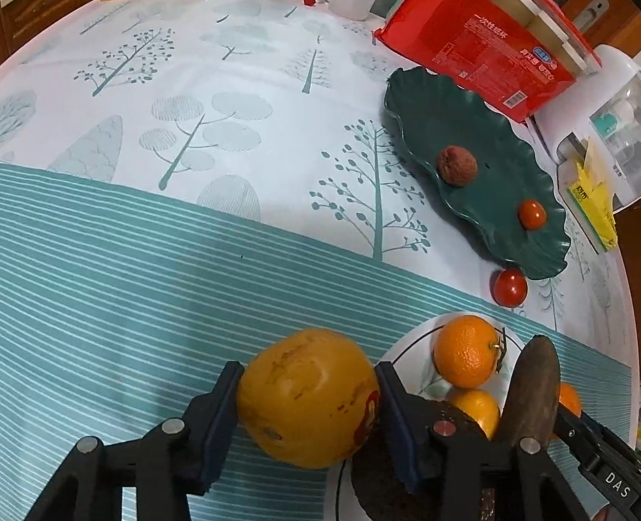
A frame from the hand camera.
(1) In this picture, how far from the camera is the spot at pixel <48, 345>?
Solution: Approx. 9.5 cm
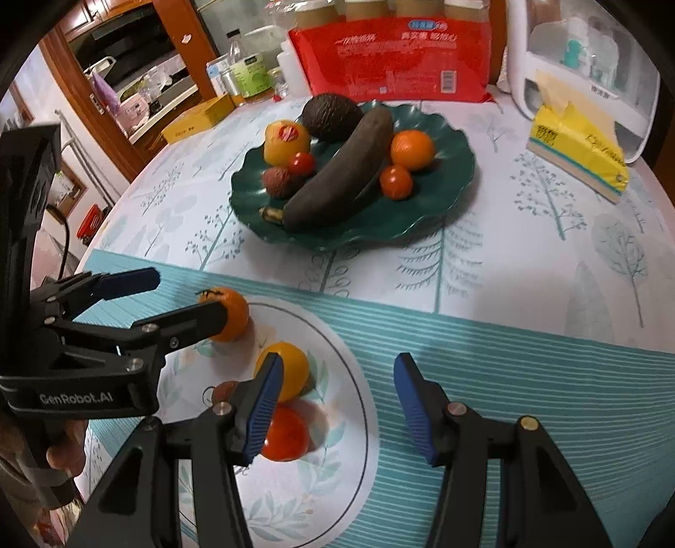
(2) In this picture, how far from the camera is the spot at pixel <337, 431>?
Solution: Approx. 13.2 cm
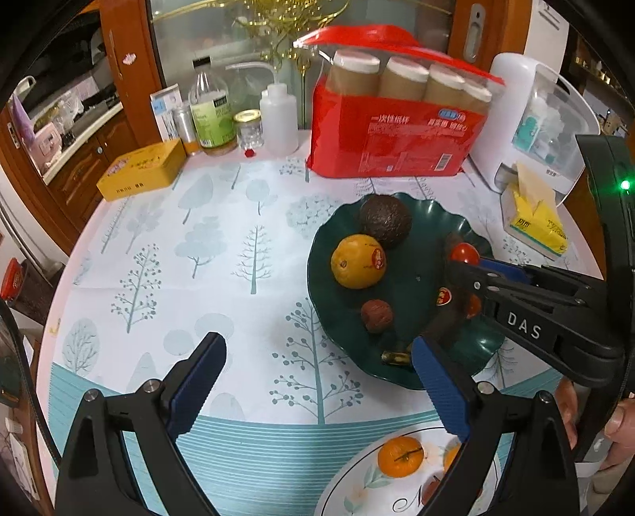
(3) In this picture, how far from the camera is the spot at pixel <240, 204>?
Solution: Approx. 32.8 cm
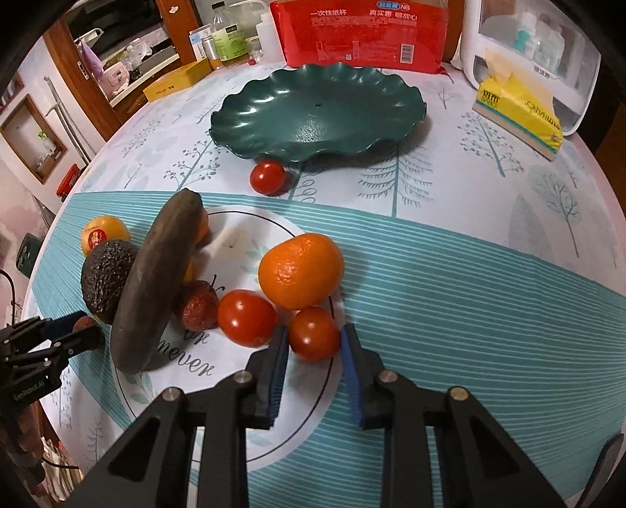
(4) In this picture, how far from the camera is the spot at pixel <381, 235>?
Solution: Approx. 15.9 cm
